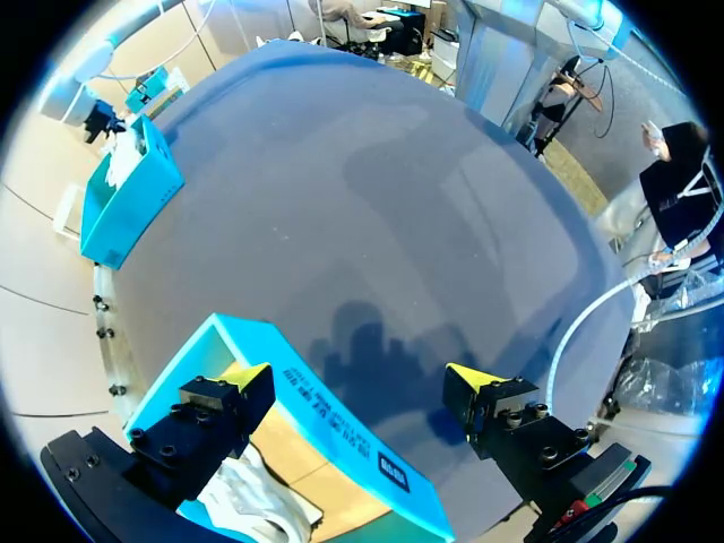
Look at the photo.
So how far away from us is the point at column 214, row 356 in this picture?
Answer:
9.4 inches
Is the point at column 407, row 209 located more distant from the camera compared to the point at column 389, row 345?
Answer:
yep
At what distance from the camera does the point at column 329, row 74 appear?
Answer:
19.5 inches
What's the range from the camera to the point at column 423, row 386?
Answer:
12.0 inches
